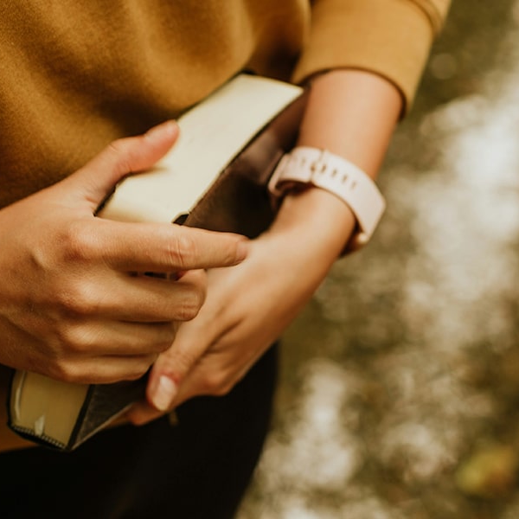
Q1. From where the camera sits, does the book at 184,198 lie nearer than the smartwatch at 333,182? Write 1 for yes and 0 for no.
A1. 1

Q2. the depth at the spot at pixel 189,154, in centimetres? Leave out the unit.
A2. 39.9

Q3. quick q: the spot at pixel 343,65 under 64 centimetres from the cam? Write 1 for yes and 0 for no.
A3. 1

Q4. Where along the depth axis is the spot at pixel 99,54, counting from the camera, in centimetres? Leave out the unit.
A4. 37.5

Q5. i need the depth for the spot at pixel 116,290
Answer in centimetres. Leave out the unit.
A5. 35.1

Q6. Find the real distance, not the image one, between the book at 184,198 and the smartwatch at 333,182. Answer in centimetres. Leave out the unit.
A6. 9.8

